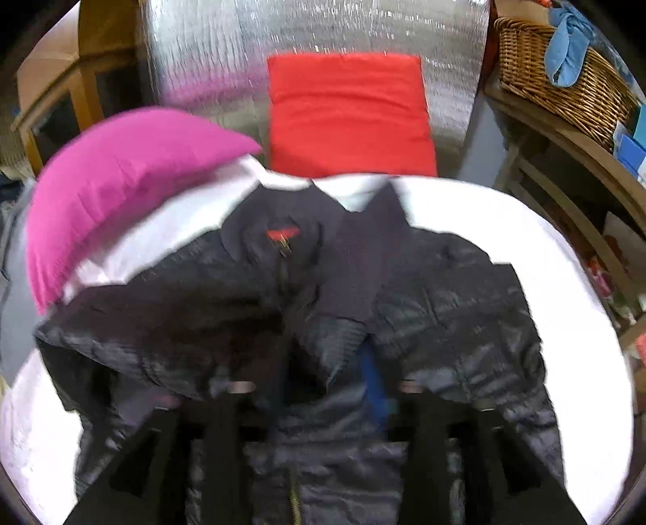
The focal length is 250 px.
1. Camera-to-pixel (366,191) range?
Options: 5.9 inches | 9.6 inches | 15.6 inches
15.6 inches
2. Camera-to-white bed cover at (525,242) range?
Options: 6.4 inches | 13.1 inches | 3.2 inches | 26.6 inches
13.1 inches
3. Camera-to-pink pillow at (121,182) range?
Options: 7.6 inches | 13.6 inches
7.6 inches
